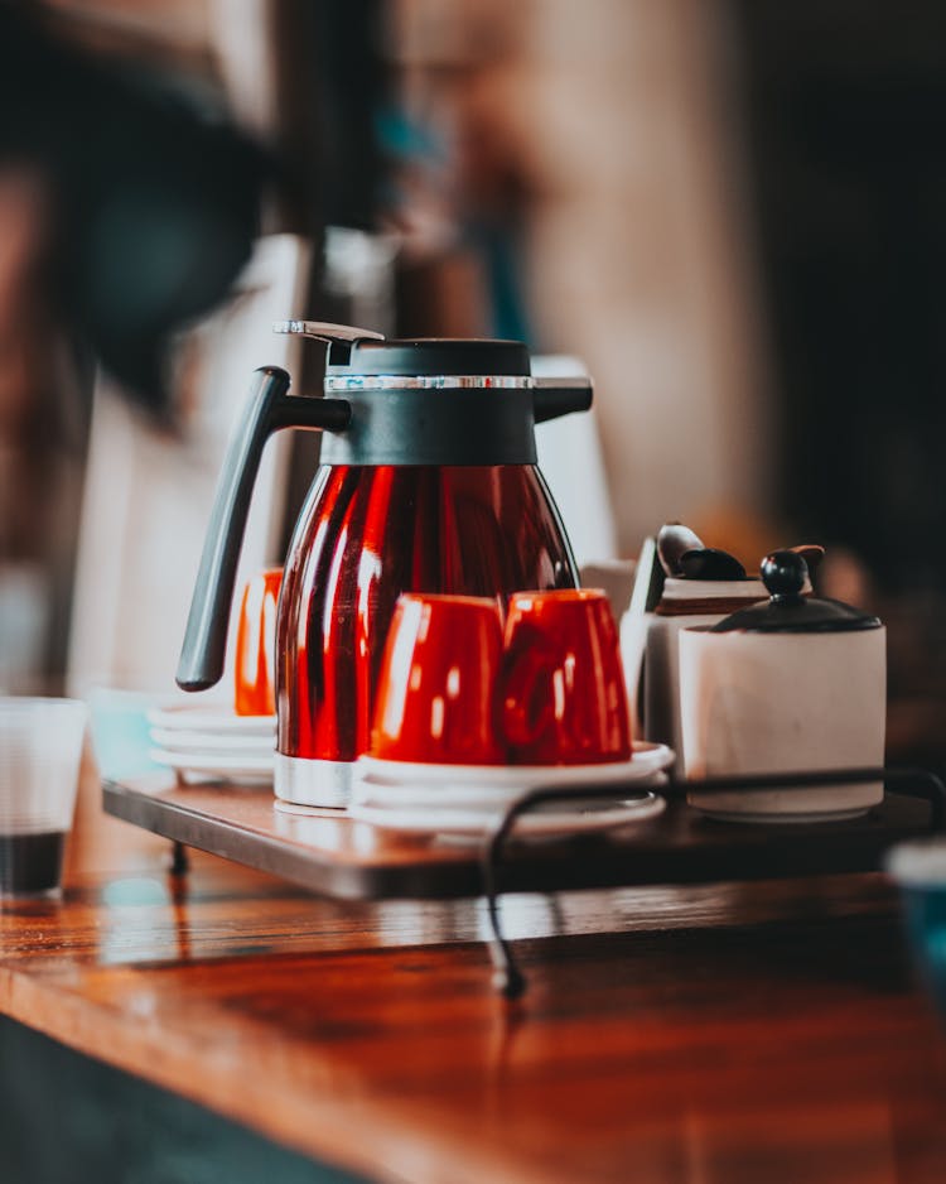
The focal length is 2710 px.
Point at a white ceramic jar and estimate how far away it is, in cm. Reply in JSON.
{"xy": [785, 701], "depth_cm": 122.3}
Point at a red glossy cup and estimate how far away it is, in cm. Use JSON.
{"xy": [563, 680], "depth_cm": 120.7}
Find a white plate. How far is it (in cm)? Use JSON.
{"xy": [516, 774], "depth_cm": 118.5}
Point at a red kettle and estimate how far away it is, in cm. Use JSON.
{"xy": [381, 521], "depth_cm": 129.3}
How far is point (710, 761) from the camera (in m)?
1.246
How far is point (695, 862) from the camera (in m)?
1.175
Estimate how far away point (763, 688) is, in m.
1.224
